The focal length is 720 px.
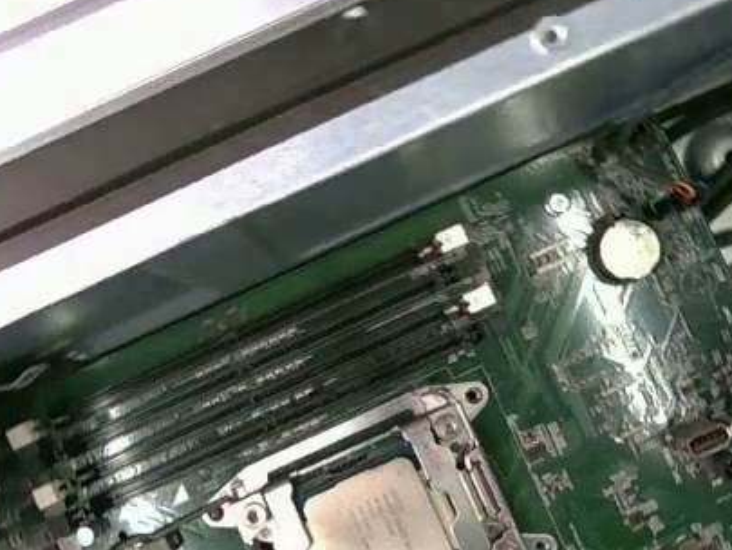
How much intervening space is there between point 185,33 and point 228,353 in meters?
0.123

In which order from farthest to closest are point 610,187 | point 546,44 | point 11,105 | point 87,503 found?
point 11,105 > point 610,187 > point 87,503 > point 546,44

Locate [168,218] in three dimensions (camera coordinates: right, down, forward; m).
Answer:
(-0.025, -0.007, 0.090)

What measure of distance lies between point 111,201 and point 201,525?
0.171 meters

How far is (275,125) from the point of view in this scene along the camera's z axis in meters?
0.091

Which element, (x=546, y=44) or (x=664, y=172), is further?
(x=664, y=172)

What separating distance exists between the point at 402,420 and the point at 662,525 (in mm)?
95

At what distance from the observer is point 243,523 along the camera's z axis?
0.227m

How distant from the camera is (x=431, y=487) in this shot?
0.743 ft

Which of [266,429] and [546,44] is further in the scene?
[266,429]

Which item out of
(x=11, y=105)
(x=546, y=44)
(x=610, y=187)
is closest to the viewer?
(x=546, y=44)

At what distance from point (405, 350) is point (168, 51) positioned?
5.60 inches

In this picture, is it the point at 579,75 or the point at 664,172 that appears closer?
the point at 579,75

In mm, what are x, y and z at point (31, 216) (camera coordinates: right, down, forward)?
(-41, -7, 88)

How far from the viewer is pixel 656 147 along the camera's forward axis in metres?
0.245

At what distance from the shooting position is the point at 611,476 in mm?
236

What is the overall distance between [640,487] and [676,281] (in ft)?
0.230

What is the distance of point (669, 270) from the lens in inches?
9.57

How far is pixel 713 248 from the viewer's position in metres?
0.244

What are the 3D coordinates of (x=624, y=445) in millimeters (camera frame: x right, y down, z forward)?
(86, 57, 237)

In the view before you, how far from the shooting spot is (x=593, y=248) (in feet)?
0.795

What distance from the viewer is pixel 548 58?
92 millimetres
